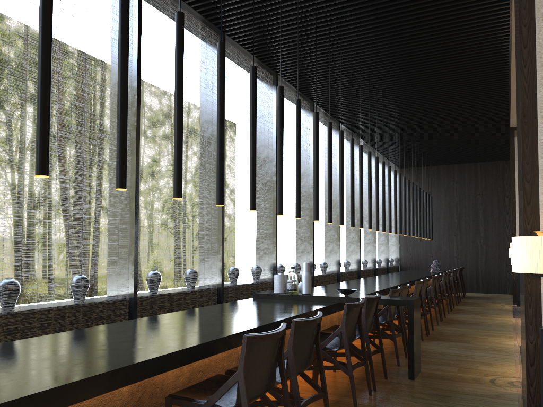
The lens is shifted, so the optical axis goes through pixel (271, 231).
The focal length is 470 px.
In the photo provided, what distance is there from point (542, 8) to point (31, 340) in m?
3.81

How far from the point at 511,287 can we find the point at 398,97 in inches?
324

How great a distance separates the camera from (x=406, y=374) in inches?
185

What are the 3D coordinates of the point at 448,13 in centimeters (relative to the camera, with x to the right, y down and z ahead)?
(201, -247, 533)

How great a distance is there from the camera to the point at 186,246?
26.4m

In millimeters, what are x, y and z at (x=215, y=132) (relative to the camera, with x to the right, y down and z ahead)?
(-690, -1212, 5739)

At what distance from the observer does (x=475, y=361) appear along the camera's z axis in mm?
5294

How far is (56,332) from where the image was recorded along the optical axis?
3684 millimetres

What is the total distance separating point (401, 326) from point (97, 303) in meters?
3.36

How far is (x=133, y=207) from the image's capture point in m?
4.41

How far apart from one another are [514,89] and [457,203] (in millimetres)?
6266

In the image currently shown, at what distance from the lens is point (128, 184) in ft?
14.5

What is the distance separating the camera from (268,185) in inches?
276

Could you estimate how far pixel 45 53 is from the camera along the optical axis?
2.22 meters

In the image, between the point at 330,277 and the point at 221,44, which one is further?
the point at 330,277

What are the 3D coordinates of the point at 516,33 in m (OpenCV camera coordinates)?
(1.99, -1.61, 3.81)

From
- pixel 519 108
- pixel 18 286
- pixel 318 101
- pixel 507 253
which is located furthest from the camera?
pixel 507 253

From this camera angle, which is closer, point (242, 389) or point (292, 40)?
point (242, 389)

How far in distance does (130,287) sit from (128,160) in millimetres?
1203

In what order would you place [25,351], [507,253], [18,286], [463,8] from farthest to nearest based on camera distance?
[507,253] > [463,8] > [18,286] > [25,351]

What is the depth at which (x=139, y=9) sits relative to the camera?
4.49 metres

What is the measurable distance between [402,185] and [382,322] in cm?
1063

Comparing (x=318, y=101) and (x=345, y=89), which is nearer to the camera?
(x=345, y=89)
